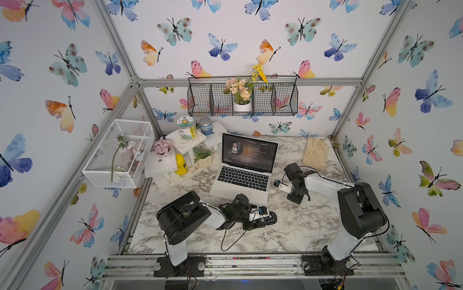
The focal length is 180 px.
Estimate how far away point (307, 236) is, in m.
0.833
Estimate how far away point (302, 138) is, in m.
1.231
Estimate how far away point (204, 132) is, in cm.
100.4
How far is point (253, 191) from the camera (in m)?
0.975
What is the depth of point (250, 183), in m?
0.996
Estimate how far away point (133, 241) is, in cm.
82.3
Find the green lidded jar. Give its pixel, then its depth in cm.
(188, 127), 84.5 cm
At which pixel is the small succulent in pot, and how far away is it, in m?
(203, 159), 0.989 m
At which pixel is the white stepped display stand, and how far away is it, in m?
(154, 166), 0.998 m
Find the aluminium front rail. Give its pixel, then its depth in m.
(386, 266), 0.761 m
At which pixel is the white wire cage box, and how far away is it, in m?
(123, 154), 0.761 m
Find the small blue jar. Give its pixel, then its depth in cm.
(205, 122), 98.5 cm
